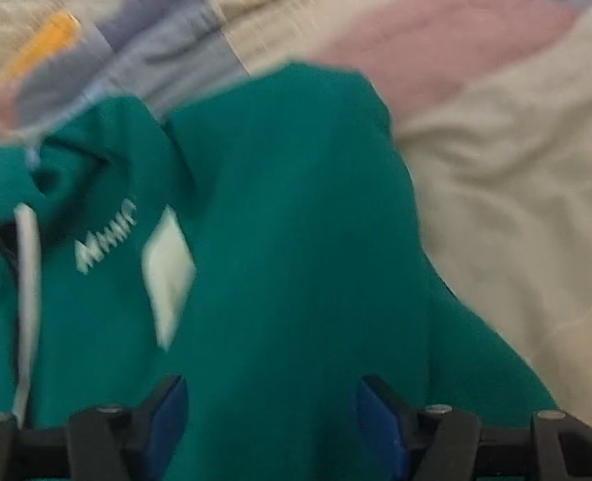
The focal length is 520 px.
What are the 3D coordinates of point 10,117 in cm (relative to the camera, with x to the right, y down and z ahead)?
(-39.6, -17.7, 63.3)

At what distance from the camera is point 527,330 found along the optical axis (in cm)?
19.7

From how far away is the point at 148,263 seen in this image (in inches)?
12.69

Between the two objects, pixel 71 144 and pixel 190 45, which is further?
pixel 190 45

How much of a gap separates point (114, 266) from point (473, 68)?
0.960ft

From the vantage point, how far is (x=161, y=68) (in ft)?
1.944

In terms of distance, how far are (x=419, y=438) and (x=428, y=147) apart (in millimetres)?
235

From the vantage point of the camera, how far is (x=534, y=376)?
0.160m

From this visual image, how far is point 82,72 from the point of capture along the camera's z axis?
593 mm

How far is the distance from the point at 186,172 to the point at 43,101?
0.387 m

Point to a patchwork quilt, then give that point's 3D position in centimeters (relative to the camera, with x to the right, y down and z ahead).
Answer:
(576, 166), at (14.3, -3.9, 23.5)

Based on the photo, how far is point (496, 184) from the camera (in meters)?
0.258

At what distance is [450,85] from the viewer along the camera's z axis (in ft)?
1.071

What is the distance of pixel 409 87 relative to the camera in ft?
1.124

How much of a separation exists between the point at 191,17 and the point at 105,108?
227 millimetres

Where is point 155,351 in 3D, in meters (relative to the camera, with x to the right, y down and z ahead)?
(-0.079, 0.062, 0.280)

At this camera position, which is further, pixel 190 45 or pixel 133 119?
pixel 190 45

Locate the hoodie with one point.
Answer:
[283, 249]

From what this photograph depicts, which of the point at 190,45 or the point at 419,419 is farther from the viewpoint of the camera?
the point at 190,45
